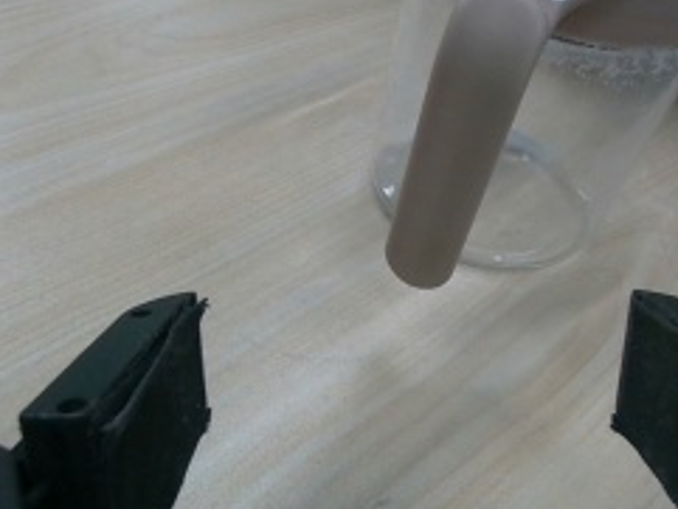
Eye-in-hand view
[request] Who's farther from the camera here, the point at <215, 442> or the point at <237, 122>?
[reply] the point at <237, 122>
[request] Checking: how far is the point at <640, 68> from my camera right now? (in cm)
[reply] 13.9 cm
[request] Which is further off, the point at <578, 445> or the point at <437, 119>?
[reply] the point at <578, 445>
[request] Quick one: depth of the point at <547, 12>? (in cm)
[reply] 11.2 cm
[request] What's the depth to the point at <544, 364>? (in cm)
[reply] 16.6 cm
